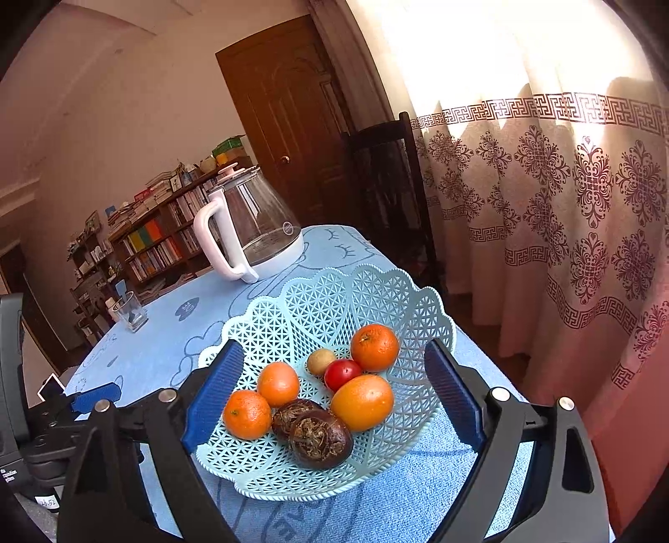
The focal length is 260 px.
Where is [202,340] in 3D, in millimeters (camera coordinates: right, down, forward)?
(-187, 97, 332)

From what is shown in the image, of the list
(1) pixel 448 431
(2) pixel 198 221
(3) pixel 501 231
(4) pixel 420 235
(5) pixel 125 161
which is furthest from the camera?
(5) pixel 125 161

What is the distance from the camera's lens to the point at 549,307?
449 millimetres

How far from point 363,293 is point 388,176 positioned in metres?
1.044

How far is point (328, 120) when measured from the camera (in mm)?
1718

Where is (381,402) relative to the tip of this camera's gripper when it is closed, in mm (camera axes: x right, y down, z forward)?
(31, 46, 18)

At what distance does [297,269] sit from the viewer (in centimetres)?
42.3

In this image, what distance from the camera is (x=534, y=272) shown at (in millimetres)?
567

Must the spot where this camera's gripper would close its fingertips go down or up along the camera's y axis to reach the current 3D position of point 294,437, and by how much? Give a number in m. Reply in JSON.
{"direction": "down", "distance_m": 0.063}

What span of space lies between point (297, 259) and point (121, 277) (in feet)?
8.180

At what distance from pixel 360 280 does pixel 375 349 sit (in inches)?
3.21

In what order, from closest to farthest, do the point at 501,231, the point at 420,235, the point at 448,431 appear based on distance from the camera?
the point at 448,431
the point at 501,231
the point at 420,235

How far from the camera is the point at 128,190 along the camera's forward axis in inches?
69.88

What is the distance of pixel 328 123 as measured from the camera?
172.9 centimetres

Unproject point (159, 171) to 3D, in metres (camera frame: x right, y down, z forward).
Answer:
(-1.491, -0.882, 1.734)

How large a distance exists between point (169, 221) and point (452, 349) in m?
2.277

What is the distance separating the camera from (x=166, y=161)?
170.5 centimetres

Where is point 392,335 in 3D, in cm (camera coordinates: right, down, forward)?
(4.8, 4.8, 19.3)

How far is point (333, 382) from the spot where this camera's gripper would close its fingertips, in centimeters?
6.9

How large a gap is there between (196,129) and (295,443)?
2248 millimetres

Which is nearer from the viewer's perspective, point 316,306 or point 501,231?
point 316,306

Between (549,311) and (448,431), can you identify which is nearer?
(448,431)

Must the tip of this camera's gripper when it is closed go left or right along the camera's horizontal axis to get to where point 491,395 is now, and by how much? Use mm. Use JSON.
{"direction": "right", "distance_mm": 51}

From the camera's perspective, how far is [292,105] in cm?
164.5

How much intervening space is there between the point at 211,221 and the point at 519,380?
0.981 m

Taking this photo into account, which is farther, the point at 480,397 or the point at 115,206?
the point at 115,206

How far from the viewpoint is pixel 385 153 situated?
1094 mm
